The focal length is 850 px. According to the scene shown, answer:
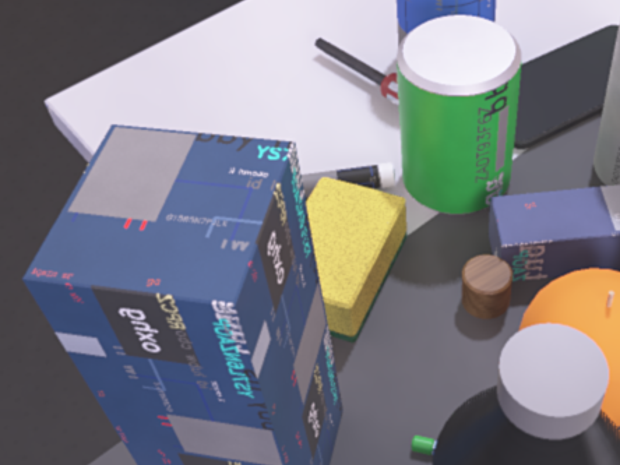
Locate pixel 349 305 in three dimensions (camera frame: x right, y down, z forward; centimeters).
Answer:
(2.2, 4.1, 47.6)

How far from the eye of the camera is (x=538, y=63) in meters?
0.636

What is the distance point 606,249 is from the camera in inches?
19.51

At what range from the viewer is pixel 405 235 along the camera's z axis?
545mm

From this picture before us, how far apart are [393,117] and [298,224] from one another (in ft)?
1.016

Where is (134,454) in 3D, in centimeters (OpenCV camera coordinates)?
(-7.8, 10.0, 38.8)

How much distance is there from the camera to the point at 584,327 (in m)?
0.405

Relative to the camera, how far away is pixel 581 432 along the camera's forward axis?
0.233 m

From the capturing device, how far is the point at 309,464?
405 mm

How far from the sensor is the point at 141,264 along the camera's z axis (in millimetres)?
287

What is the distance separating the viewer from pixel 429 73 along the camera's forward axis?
0.485 meters

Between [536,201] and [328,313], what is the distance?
144 millimetres

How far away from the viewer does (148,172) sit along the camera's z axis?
0.316 metres

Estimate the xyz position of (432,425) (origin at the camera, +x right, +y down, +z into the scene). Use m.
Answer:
(0.067, 0.106, 0.462)
